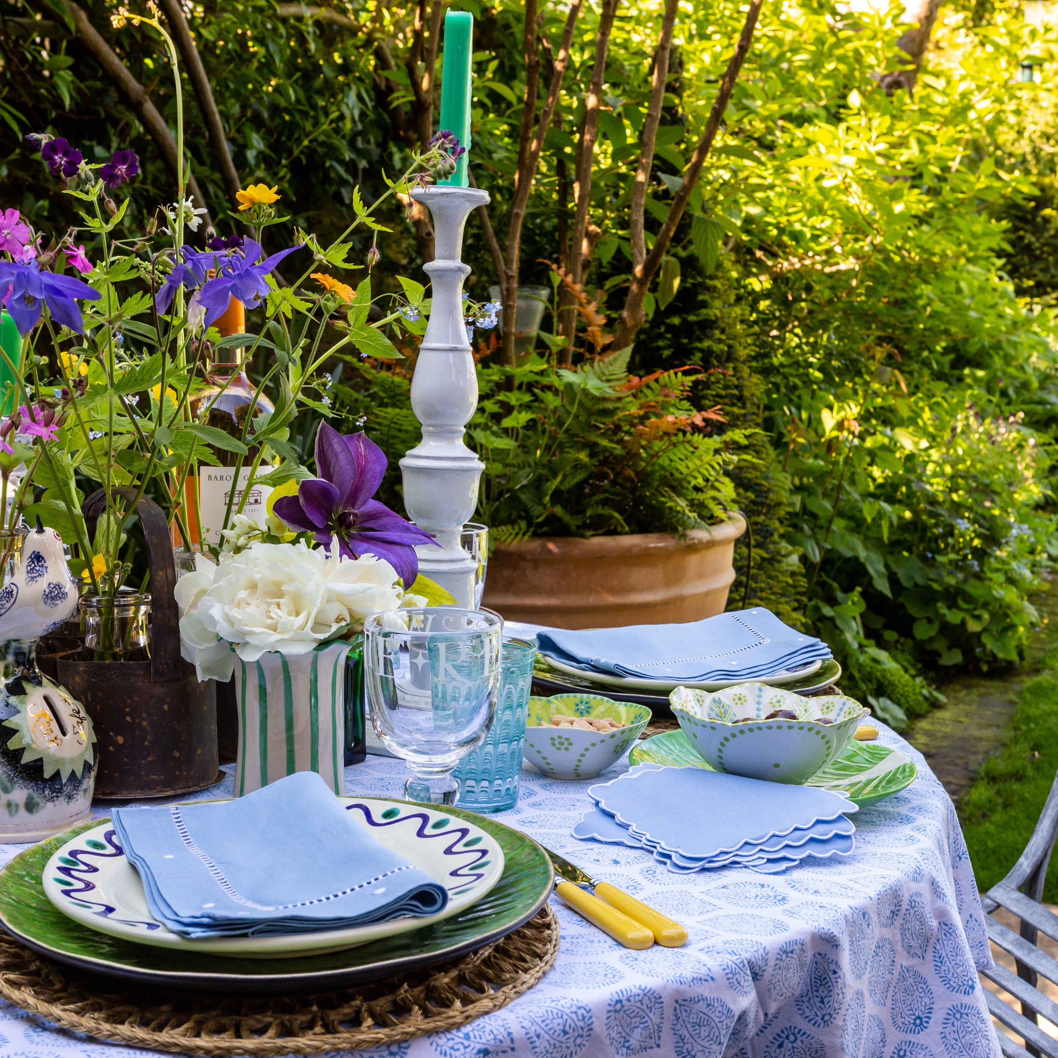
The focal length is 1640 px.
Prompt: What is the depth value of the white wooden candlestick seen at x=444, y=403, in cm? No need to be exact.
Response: ~126 centimeters

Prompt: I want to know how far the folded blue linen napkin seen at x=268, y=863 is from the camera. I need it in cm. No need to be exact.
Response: ~89 centimeters

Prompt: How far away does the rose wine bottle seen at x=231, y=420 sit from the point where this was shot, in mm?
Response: ~1195 millimeters

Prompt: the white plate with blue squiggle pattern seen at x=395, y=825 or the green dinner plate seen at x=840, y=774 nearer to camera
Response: The white plate with blue squiggle pattern

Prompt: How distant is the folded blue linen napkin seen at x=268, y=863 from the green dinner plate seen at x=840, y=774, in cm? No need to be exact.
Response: ~42 centimeters

